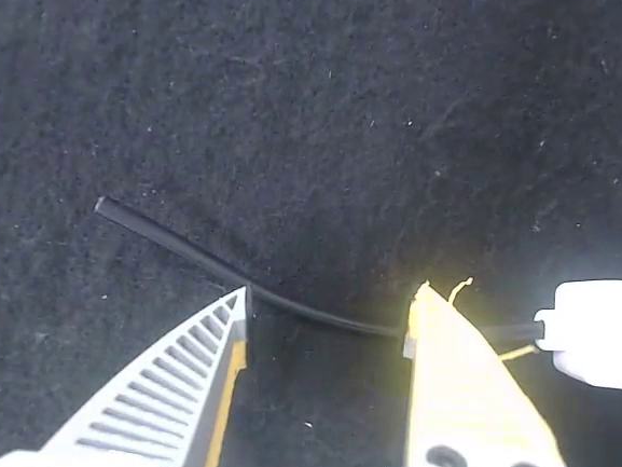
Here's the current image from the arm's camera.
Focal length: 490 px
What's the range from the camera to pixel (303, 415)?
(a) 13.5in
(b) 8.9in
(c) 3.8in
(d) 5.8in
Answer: d
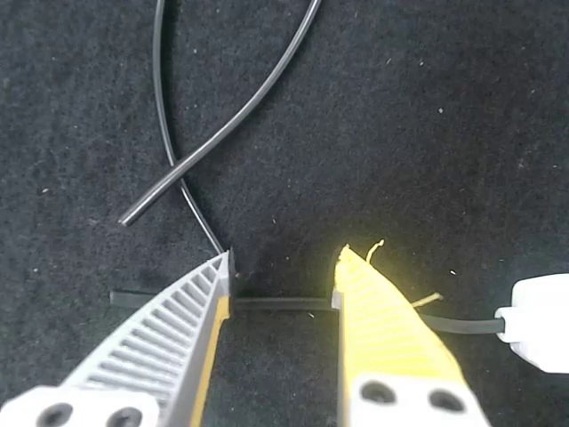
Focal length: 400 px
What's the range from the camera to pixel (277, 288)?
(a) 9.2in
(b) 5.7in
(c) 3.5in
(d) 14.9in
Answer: b
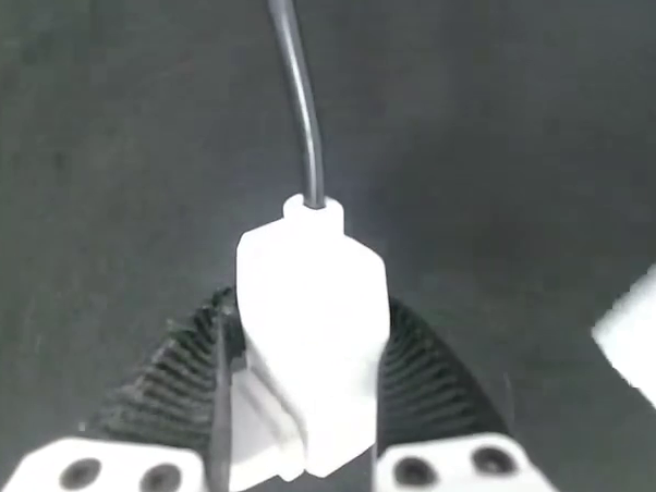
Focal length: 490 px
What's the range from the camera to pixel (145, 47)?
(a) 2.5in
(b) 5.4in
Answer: b
